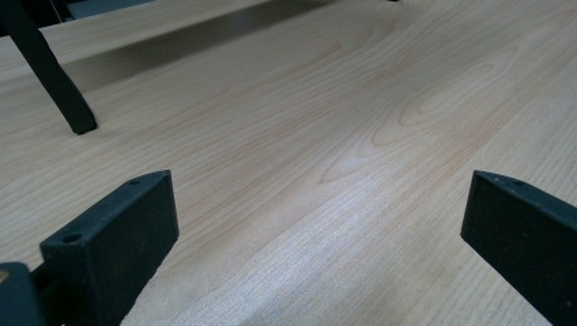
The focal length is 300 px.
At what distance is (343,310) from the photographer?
12.6 cm

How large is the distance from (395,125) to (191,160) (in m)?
0.151

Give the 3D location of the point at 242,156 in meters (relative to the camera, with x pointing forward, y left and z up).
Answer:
(0.203, 0.031, 0.005)

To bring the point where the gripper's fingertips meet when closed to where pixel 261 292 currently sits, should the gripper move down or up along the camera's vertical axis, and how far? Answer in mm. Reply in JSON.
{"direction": "down", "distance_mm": 51}

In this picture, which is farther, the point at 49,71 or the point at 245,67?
the point at 245,67

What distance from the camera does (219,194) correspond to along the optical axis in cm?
17.8

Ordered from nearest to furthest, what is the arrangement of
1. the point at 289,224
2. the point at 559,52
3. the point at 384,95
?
the point at 289,224, the point at 384,95, the point at 559,52

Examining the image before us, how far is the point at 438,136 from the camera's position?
0.693 ft

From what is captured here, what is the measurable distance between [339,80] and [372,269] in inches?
7.52

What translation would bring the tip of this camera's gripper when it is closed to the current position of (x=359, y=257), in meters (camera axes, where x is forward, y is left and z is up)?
(0.031, -0.025, -0.039)

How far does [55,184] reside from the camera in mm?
191

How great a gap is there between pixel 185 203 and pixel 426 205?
13.9cm

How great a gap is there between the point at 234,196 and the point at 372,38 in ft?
0.925

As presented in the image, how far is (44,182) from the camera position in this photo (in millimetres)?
192

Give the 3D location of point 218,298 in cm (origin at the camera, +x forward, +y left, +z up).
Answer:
(13.2, 3.1, -6.1)

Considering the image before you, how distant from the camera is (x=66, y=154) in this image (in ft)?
0.699

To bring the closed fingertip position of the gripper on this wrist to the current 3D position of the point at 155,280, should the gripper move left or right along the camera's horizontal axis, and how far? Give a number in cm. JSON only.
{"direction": "left", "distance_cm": 7.2}

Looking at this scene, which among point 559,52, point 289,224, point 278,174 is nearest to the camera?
point 289,224

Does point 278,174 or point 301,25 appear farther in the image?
point 301,25

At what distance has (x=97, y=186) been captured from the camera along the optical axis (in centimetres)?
18.7

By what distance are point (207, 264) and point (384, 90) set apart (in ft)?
0.681

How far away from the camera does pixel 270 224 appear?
0.161 m

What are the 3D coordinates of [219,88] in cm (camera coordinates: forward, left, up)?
(27.7, 6.4, 7.0)

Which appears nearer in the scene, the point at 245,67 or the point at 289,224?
the point at 289,224

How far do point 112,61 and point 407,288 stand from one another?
354 mm

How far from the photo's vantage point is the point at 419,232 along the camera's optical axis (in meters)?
0.153

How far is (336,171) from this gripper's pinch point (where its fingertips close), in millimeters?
79
